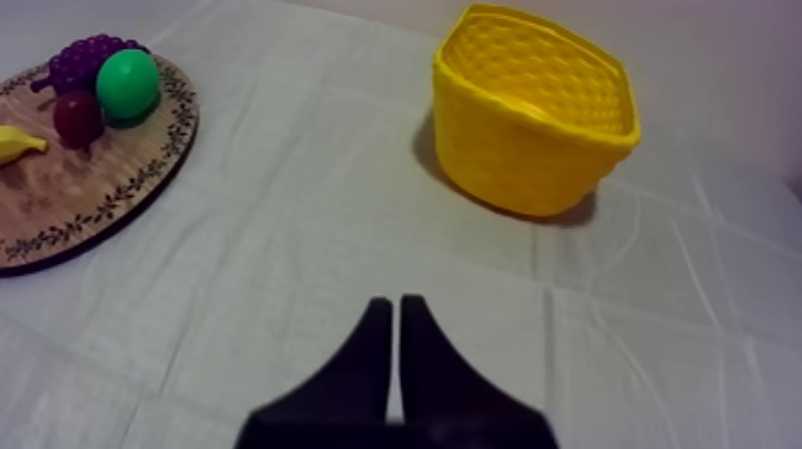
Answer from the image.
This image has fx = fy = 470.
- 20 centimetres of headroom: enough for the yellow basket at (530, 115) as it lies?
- Yes
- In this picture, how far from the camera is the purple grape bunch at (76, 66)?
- 34.6 centimetres
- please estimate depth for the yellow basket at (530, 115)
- 32.0 centimetres
